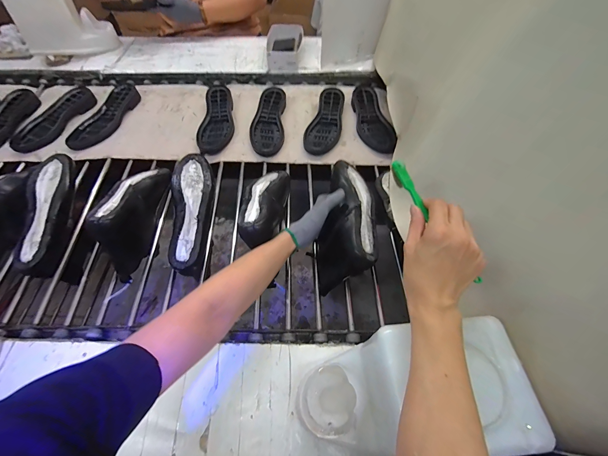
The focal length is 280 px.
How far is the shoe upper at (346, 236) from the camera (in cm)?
59.4
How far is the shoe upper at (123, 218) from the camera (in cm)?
58.5
